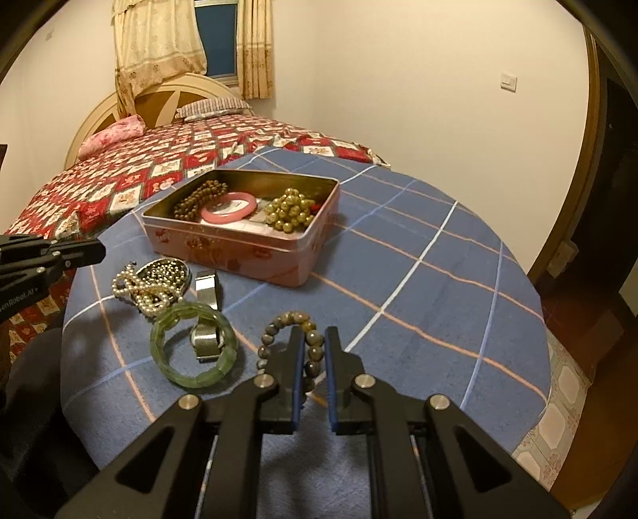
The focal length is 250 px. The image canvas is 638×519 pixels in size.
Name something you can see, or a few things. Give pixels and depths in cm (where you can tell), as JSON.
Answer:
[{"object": "pink tin", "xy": [247, 247], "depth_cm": 20.0}, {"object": "grey-brown bead bracelet", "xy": [279, 323]}, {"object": "green bangle", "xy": [193, 347]}]

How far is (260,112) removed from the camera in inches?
81.41

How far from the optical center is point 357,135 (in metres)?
1.783

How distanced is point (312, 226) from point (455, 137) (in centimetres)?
137.9

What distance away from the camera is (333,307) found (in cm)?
19.9

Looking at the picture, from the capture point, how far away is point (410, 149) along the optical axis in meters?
1.382

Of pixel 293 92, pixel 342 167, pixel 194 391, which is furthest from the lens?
pixel 293 92

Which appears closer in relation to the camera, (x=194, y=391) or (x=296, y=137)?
(x=194, y=391)

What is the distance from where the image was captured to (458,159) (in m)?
1.099

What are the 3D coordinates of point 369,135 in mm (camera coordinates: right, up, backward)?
(455, 1079, -1669)

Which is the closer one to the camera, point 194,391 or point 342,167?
point 194,391

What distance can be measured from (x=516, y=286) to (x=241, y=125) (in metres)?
1.275

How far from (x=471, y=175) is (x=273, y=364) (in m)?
1.446

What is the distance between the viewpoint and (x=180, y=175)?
0.461m

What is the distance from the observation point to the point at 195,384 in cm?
12.9

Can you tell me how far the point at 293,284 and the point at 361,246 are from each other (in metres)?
0.096

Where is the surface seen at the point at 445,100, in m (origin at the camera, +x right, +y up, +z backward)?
(0.768, 0.985, -0.982)

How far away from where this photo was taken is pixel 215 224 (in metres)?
0.293
